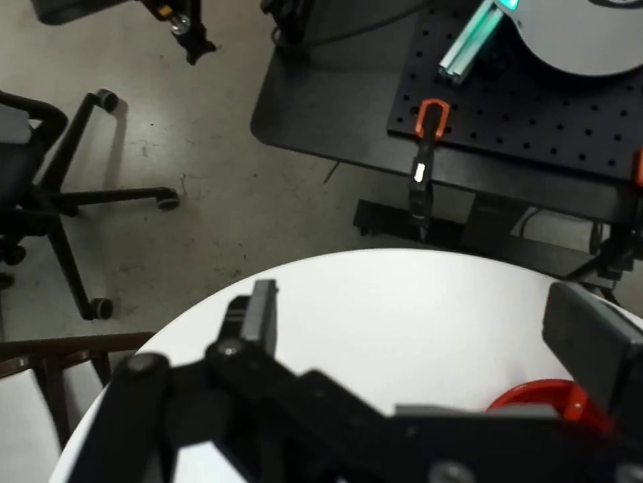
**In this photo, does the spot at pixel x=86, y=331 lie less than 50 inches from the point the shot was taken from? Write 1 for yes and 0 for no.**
0

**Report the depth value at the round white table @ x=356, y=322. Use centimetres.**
Around 57.2 centimetres.

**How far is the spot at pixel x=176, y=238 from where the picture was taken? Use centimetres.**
Around 158.8 centimetres.

